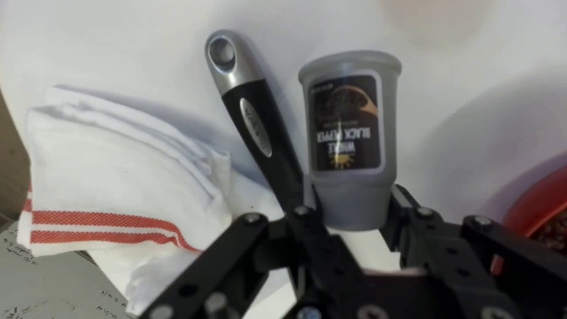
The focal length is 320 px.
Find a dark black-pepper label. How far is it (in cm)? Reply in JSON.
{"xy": [345, 141], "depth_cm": 12.6}
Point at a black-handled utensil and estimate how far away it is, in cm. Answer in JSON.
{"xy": [237, 73], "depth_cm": 19.0}
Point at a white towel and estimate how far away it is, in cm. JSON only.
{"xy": [138, 187], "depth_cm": 22.2}
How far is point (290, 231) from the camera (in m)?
0.12
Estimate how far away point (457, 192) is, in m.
0.23
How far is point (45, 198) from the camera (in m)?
0.22
